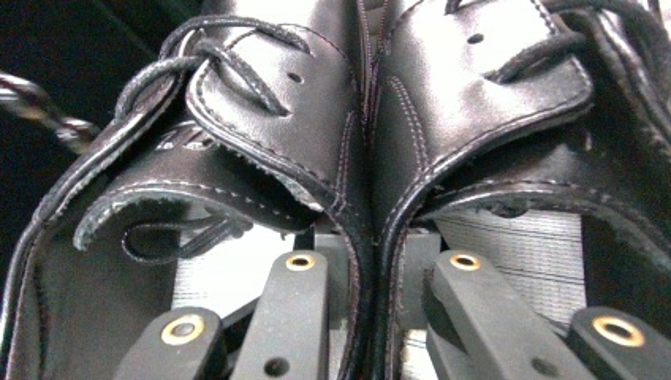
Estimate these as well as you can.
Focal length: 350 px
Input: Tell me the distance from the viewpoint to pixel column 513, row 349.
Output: approximately 5 centimeters
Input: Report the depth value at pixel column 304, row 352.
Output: approximately 5 centimeters
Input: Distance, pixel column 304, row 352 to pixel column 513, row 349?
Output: approximately 3 centimeters
